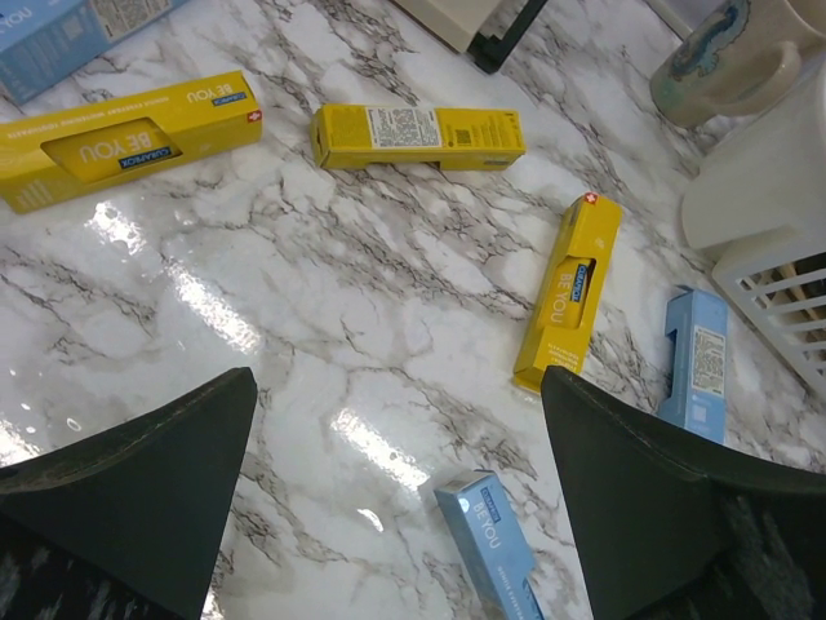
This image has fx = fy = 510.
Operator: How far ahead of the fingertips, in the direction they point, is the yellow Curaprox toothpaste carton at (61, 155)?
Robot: 7.2 inches
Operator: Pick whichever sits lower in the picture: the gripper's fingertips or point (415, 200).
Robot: the gripper's fingertips
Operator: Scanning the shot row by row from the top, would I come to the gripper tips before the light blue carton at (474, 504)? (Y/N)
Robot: Y
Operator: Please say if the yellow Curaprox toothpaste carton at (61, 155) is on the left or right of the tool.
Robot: left
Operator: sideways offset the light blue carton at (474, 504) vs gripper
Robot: 1.7 inches right
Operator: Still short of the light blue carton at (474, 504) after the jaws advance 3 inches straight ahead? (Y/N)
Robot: N
